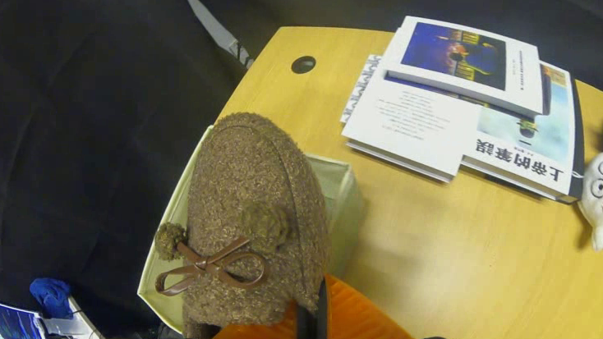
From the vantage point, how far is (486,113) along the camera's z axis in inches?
11.65

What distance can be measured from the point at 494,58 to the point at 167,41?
0.831 metres

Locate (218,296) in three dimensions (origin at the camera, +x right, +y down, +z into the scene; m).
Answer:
(-0.037, 0.063, 0.101)

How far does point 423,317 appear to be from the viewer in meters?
0.292

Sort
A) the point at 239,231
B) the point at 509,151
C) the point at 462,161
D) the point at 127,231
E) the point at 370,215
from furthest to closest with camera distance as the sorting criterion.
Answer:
the point at 127,231 > the point at 370,215 > the point at 462,161 > the point at 509,151 > the point at 239,231

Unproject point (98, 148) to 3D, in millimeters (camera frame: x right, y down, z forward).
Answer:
(-604, -73, 632)

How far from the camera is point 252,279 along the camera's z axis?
4.14 inches

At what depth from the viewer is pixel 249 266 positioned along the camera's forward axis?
107 millimetres

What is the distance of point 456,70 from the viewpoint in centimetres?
30.6

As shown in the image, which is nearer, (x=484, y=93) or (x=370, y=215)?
(x=484, y=93)

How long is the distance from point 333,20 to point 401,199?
1.702ft

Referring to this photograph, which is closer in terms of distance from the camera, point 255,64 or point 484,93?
point 484,93

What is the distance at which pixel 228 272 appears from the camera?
107 millimetres

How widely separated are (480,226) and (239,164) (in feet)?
1.151

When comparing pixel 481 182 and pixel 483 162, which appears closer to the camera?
pixel 483 162

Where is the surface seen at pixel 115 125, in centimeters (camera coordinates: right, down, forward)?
(-55.5, -15.1, 65.6)

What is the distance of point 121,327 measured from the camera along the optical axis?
834 mm

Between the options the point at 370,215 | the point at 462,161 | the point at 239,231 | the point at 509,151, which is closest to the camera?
the point at 239,231

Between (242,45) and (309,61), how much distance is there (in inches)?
18.31

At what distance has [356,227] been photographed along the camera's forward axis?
1.128 feet

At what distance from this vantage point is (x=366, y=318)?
0.091m

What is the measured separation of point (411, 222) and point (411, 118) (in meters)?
0.166

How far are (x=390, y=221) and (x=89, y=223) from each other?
0.874 meters
